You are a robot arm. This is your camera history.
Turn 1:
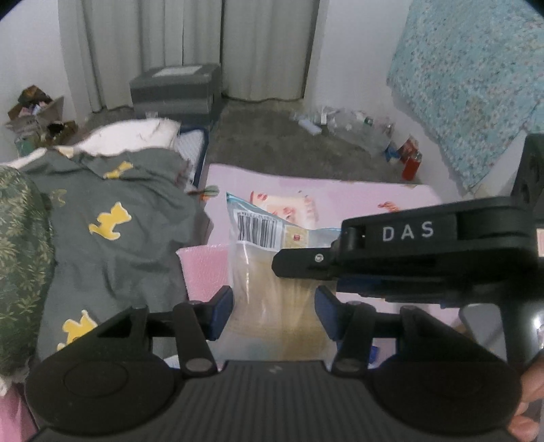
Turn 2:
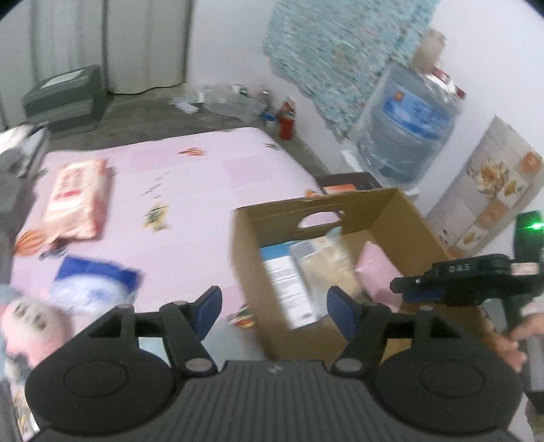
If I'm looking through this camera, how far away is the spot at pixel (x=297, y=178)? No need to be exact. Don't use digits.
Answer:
Fifty-five centimetres
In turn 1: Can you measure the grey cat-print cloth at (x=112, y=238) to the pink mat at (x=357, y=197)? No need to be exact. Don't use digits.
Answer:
Forty-seven centimetres
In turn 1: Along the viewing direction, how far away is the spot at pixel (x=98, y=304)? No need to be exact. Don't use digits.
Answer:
Twenty-three centimetres
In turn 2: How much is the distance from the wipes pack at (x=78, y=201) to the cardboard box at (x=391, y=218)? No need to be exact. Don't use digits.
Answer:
Fifty-three centimetres
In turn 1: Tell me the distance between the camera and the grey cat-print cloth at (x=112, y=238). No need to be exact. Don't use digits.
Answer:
Thirty centimetres
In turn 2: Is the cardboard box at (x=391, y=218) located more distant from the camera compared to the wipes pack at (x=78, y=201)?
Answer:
Yes
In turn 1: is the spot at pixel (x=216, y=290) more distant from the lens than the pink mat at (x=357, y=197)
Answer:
No
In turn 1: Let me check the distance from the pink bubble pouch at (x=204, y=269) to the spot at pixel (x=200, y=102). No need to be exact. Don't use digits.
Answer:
One hundred forty-one centimetres
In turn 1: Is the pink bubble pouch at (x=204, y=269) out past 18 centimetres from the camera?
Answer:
Yes
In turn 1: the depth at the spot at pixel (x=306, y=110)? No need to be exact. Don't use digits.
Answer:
One hundred eighty-eight centimetres
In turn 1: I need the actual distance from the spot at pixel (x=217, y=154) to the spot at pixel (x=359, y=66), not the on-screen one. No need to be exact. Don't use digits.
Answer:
One hundred twenty-three centimetres
